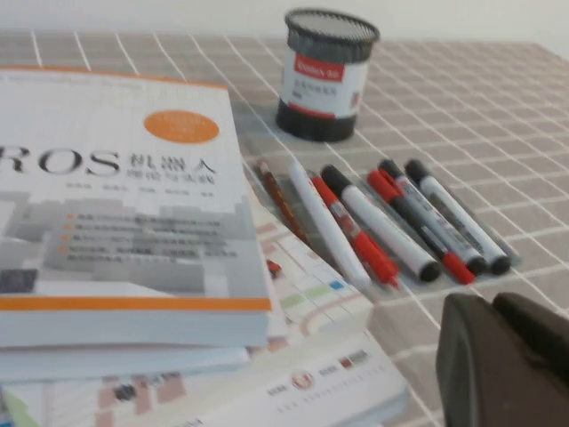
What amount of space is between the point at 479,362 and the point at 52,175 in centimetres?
27.1

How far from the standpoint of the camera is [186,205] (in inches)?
11.70

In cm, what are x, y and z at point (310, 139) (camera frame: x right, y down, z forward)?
(3.1, -7.9, 52.3)

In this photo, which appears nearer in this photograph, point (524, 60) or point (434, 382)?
point (434, 382)

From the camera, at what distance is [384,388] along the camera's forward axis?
0.873ft

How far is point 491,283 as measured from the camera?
0.380m

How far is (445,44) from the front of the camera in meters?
0.874

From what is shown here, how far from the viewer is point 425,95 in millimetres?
668

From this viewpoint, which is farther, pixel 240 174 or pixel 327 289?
pixel 240 174

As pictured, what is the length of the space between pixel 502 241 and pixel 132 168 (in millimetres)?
277

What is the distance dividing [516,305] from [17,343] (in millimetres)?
200

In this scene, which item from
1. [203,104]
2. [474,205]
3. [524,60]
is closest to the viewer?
[203,104]

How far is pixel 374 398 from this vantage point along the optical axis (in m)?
0.261

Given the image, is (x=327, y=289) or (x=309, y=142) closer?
(x=327, y=289)

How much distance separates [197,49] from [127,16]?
10.6 cm

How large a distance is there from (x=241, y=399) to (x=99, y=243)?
3.93 inches

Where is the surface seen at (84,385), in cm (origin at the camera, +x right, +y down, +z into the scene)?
(-8.2, 7.0, 22.9)

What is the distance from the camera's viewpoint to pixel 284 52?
0.725 meters

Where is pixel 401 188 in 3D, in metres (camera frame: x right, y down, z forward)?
(0.102, -0.027, 0.450)

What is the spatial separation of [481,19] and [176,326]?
876 millimetres

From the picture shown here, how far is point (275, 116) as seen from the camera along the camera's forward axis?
0.557 meters

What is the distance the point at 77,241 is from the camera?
0.258 metres

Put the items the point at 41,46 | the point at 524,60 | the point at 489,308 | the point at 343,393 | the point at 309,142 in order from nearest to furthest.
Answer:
the point at 489,308
the point at 343,393
the point at 309,142
the point at 41,46
the point at 524,60
